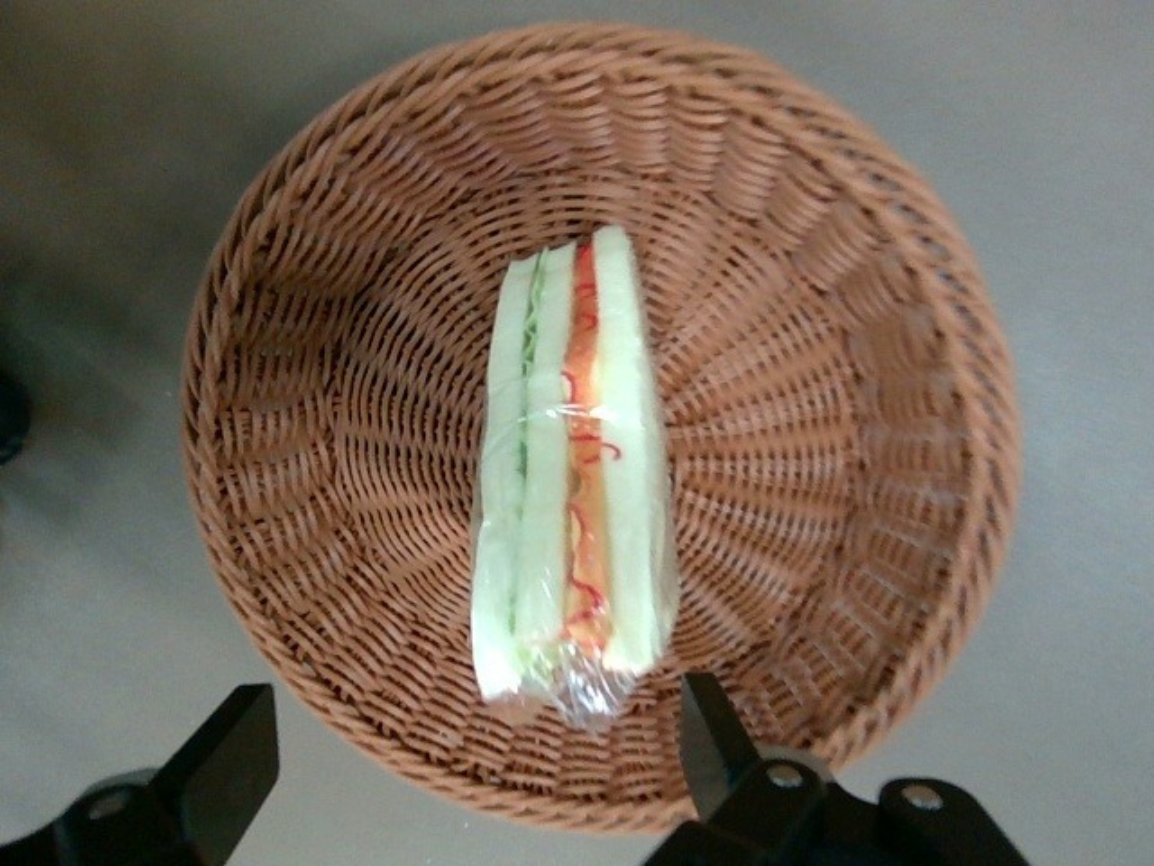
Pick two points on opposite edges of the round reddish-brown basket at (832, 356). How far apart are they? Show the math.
Actual size ≈ 29.0 cm
Edge pixels: (212, 564), (979, 278)
Size in the image = √((979 - 212)² + (564 - 278)²) = 819 px
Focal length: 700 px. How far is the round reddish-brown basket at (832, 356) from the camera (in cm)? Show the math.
Distance = focal length × actual size / size in the image = 700 × 29.0 / 819 = 24.8 cm
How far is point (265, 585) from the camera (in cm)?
28.0
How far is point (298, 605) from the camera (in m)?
0.288
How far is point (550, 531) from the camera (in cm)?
18.8
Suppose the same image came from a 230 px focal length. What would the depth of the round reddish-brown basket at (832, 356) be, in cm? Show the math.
Distance = focal length × actual size / size in the image = 230 × 29.0 / 819 = 8.1 cm
